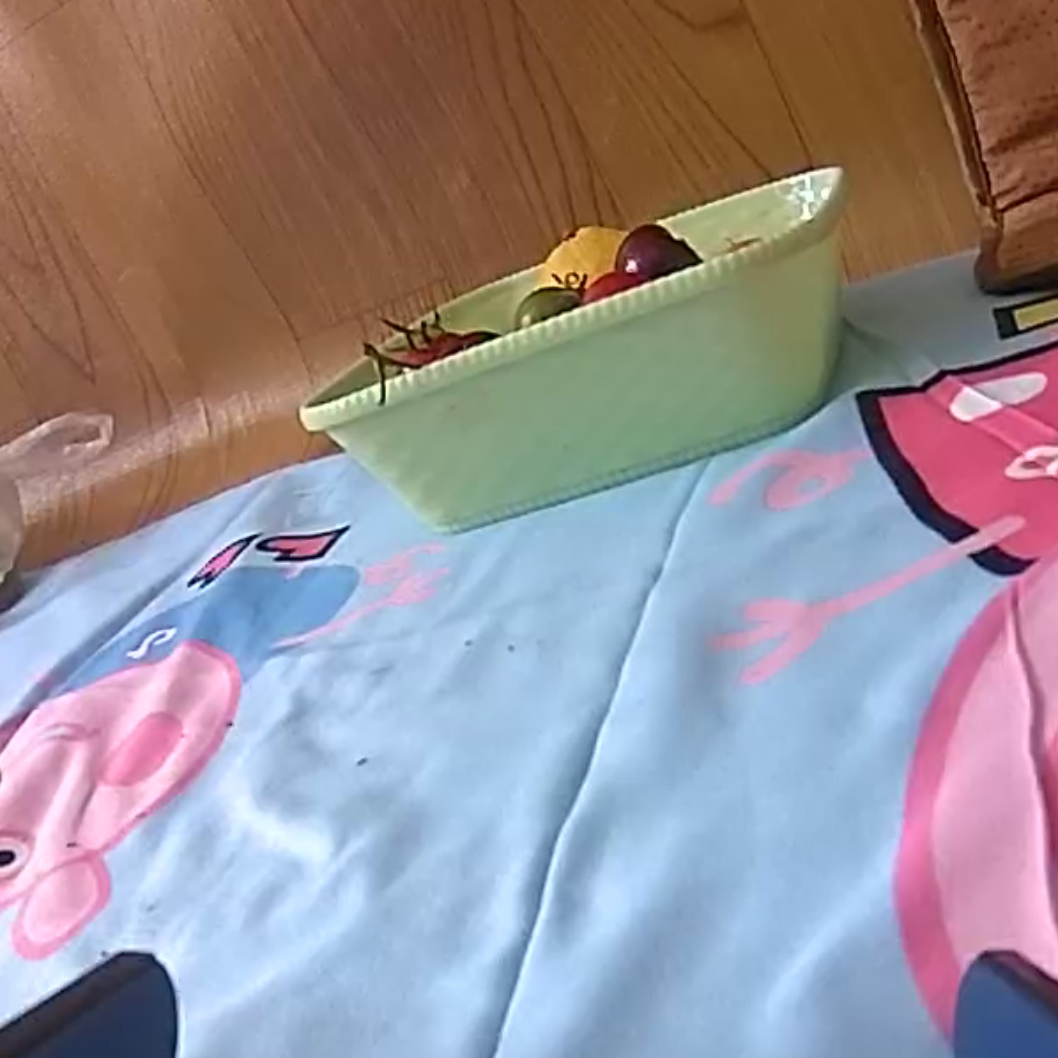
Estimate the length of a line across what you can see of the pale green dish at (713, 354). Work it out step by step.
Actual span ~ 15.1 cm
Edges: (350, 453), (840, 282)
Span in the image = sqrt((840 - 350)**2 + (453 - 282)**2) = 519 px
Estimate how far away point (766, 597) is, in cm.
27.3
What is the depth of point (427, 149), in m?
0.564
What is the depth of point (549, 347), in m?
0.352
